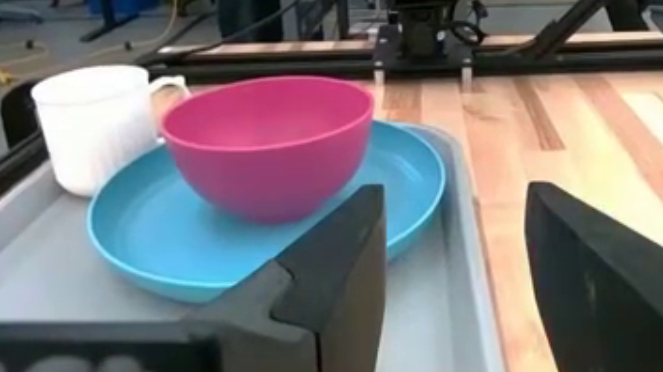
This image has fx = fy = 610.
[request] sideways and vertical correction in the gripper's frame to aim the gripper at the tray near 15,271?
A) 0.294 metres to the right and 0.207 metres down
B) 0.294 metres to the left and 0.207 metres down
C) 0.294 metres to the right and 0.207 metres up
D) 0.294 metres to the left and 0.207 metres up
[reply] B
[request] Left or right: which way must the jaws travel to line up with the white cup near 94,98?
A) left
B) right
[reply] A
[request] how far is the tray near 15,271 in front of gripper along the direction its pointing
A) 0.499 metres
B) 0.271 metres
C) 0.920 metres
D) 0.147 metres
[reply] B
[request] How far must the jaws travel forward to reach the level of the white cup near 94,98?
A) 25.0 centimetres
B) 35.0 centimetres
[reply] B
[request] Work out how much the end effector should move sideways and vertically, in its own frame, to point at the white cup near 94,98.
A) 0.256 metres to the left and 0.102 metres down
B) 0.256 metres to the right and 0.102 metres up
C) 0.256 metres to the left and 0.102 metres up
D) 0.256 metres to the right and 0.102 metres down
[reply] A
